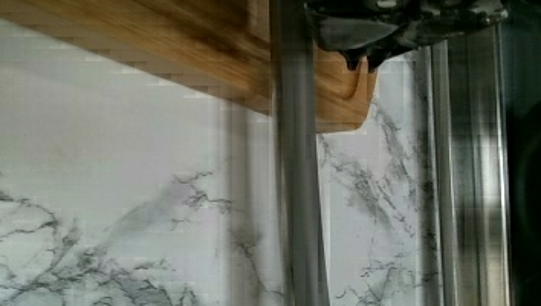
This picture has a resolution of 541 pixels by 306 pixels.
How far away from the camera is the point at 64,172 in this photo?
0.16 metres

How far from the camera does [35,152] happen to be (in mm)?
154

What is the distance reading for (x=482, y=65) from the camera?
0.31 m

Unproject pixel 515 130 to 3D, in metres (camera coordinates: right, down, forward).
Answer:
(0.179, -0.016, 0.341)

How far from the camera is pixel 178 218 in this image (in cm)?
19.0

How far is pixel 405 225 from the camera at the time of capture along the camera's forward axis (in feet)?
1.03

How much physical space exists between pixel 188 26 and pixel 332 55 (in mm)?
86

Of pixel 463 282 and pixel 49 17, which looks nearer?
pixel 49 17

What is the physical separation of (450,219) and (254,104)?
18.5 centimetres

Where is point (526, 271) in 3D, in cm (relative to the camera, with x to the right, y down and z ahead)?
(18.9, 8.7, 34.6)

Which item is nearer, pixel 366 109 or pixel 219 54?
pixel 219 54

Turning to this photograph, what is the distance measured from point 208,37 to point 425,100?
212 mm

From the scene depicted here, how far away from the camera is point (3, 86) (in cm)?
14.8

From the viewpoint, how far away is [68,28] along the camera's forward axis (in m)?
0.15

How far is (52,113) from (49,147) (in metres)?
0.01

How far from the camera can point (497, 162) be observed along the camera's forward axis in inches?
12.16

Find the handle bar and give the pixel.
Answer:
[298,193]

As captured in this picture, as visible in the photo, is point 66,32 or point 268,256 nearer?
point 66,32
